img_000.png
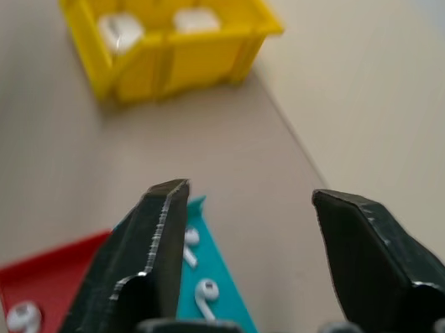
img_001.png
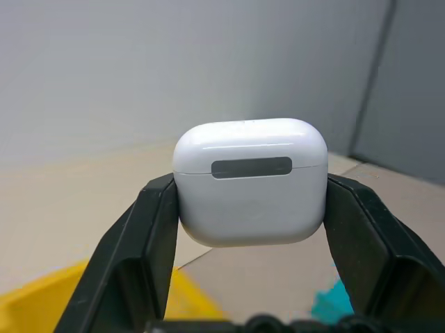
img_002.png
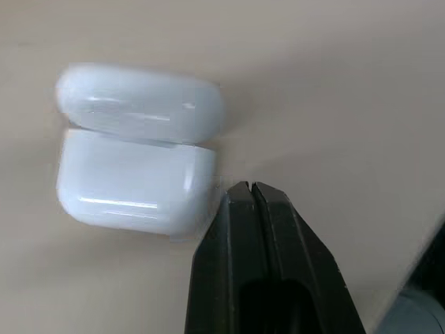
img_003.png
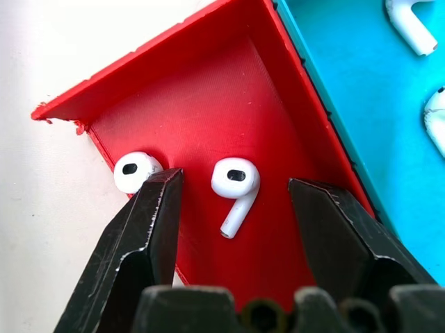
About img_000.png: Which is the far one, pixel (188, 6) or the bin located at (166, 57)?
pixel (188, 6)

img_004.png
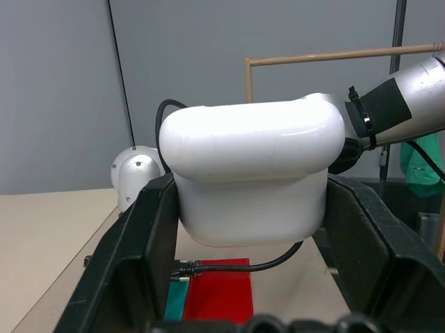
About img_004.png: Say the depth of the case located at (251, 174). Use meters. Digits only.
0.076

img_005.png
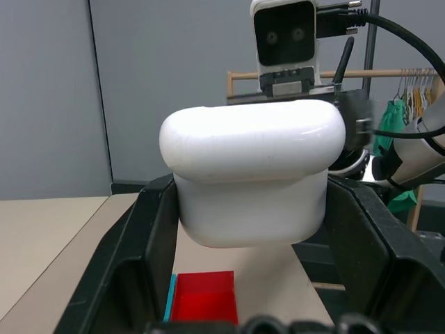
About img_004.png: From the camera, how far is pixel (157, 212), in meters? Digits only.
0.072

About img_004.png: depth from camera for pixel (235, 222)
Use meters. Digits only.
0.090

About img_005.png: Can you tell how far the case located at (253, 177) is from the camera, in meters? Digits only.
0.079

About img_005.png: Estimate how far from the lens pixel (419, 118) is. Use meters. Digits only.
0.300

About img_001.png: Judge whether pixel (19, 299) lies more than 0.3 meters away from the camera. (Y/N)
N.

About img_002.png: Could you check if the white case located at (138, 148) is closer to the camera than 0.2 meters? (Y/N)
Y.

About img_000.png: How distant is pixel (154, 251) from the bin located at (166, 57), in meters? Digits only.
0.225

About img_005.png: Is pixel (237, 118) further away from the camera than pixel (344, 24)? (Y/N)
N.

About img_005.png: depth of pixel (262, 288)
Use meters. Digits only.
0.352

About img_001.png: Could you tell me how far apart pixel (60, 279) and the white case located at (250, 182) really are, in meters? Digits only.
0.194

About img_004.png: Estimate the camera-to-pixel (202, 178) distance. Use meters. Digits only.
0.077

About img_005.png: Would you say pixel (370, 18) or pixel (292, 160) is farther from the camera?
pixel (370, 18)

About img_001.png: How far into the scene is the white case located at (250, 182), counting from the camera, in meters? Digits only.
0.084

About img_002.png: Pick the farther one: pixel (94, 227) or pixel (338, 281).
pixel (94, 227)

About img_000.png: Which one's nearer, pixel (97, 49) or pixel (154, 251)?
pixel (154, 251)

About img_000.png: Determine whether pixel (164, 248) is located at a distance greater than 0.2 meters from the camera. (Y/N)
N.

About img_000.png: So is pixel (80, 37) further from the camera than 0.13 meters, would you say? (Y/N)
Y.

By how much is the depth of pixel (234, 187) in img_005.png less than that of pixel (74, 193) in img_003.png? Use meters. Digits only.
0.021

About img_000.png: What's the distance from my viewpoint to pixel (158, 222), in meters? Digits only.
0.068

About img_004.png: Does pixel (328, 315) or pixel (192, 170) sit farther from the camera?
pixel (328, 315)

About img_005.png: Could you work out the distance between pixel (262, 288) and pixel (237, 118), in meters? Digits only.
0.327

